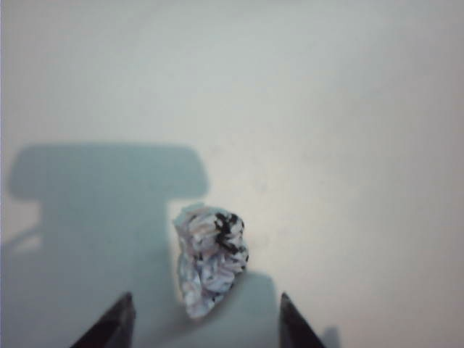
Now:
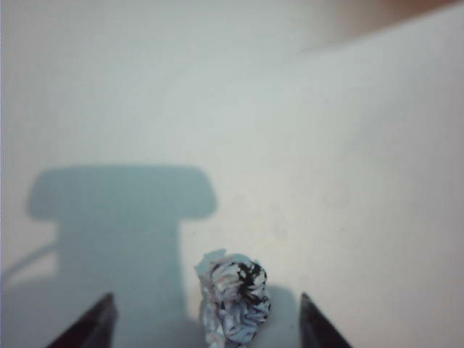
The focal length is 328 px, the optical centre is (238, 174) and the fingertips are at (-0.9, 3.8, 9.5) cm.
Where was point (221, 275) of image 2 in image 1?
[198, 224]
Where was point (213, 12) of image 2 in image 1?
out of view
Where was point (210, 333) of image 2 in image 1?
[187, 282]
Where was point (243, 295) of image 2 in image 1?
[220, 243]
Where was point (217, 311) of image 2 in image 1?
[195, 263]
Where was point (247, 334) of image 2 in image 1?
[225, 284]
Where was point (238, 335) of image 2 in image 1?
[215, 284]
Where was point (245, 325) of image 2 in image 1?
[222, 274]
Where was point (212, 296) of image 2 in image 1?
[189, 247]
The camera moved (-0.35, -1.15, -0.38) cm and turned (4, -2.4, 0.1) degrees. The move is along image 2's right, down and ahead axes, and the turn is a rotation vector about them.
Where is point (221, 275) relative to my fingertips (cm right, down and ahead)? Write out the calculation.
Same point in image 1: (198, 224)
Lens distortion: small
Corrected for the turn = (198, 224) rotated by (-4, 2.4, -0.1) degrees = (212, 248)
Disparity in y = 248 − 275 = -27 px
Pixels from centre = 248 − 174 = 74 px
Depth = (focal length × move down − pixels from centre × move ahead) ÷ disparity = (328 × (-1.15) − 74 × (-0.38)) ÷ (-27) = (-377.2 − (-28.12)) ÷ (-27) = -349.08 ÷ (-27) = 12.9 cm
Right of the camera = (x − centre x) × depth ÷ focal length = (221 − 238) × 12.9 ÷ 328 = -0.7 cm
Down from the camera = (y − centre y) × depth ÷ focal length = (275 − 174) × 12.9 ÷ 328 = 4.0 cm
Offset = (right, down, depth) − fingertips = (-0.7, 4.0, 12.9) − (-0.9, 3.8, 9.5) = (0.2, 0.2, 3.4) cm
Is that point where the fingertips would close? no
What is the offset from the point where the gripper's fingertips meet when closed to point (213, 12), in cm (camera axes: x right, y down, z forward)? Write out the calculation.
Same point in image 1: out of view, so can't triangulate
Estimated depth ≈ 17.6 cm
Right of the camera = (x − centre x) × depth ÷ focal length = (213 − 238) × 17.6 ÷ 328 = -1.3 cm
Down from the camera = (y − centre y) × depth ÷ focal length = (12 − 174) × 17.6 ÷ 328 = -8.7 cm
Offset = (right, down, depth) − fingertips = (-1.3, -8.7, 17.6) − (-0.9, 3.8, 9.5) = (-0.4, -12.5, 8.1) cm
Is that point where the fingertips would close? no
